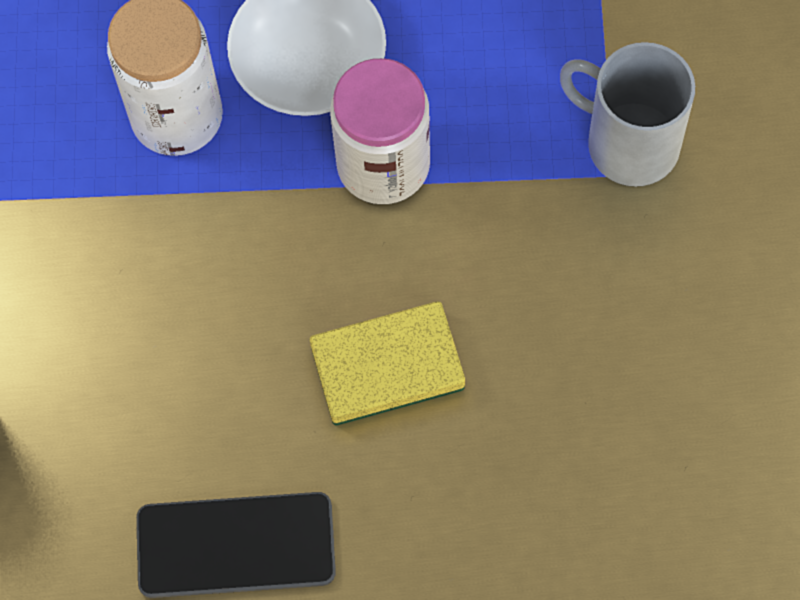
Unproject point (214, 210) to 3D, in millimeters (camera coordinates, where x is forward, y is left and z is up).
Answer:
(1774, 159, 77)

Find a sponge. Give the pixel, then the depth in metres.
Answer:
(387, 363), 1.696 metres

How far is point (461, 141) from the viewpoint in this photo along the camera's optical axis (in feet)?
5.875

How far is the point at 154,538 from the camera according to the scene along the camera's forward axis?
166.6 cm

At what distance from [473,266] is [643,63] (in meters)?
0.221

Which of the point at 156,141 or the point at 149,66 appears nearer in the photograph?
the point at 149,66

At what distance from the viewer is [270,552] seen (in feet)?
5.446

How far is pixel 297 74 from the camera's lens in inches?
71.34

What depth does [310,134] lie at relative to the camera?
1796 millimetres

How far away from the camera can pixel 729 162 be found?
1.780 m

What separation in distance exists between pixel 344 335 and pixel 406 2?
327 mm

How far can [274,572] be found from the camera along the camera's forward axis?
165.4 centimetres

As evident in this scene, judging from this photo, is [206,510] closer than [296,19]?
Yes

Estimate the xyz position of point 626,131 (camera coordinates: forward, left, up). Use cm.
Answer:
(167.8, -18.4, 13.7)

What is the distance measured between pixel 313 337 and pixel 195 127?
208 mm

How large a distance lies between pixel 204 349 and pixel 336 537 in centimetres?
19.7

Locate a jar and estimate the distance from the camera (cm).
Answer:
[165, 75], 165.2 cm

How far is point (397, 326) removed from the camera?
1.707 metres
